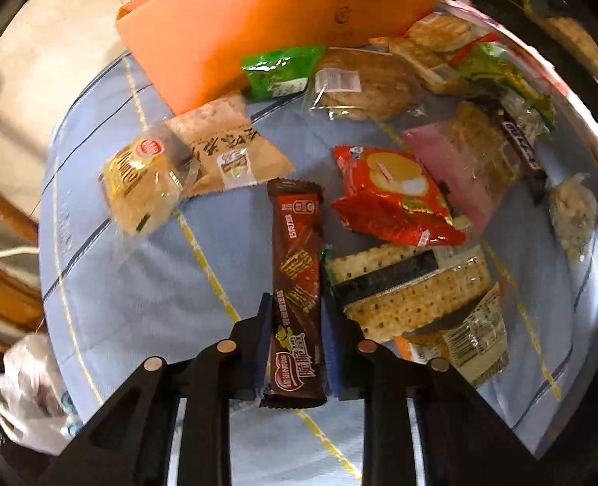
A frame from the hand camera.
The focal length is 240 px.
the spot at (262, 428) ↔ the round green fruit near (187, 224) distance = Not in view
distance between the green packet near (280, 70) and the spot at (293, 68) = 1.1 centimeters
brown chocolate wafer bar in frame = Yes
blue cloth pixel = (142, 298)
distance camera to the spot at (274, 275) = 11.7 centimeters
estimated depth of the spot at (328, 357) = 8.0 centimeters
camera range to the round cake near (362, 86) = 15.5 centimeters
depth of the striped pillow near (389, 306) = Striped pillow not found
